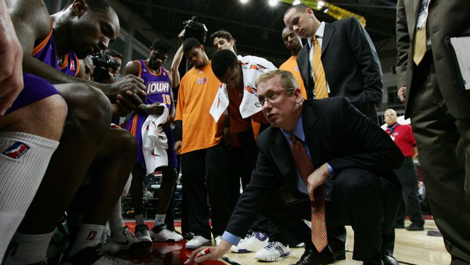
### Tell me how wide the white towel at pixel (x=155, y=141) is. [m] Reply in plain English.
Probably around 0.23 m.

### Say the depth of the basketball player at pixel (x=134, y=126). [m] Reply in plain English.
That's 3.29 m.

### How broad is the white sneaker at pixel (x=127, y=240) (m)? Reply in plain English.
Maybe 0.13 m.

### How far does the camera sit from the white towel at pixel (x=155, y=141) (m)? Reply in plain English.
The camera is 3.16 m from the white towel at pixel (x=155, y=141).

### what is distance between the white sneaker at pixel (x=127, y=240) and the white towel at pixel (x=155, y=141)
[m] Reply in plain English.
Roughly 1.06 m.

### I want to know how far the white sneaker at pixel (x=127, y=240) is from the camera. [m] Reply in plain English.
It's 2.31 m away.

